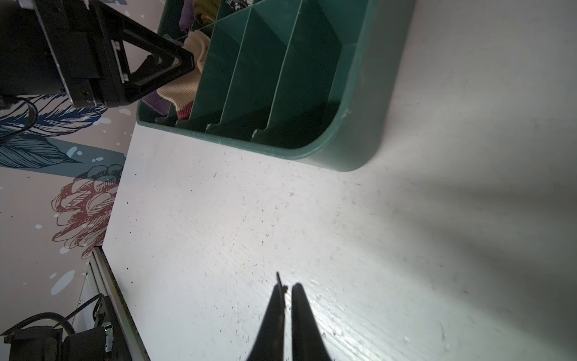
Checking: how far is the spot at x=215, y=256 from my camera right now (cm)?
about 25.5 cm

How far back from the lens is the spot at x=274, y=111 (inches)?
about 5.5 in

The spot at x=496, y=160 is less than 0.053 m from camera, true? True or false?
false

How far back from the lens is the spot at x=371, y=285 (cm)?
about 14.6 cm

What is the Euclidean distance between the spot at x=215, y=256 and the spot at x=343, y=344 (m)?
about 0.171 m

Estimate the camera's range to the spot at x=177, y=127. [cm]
about 19.9 cm

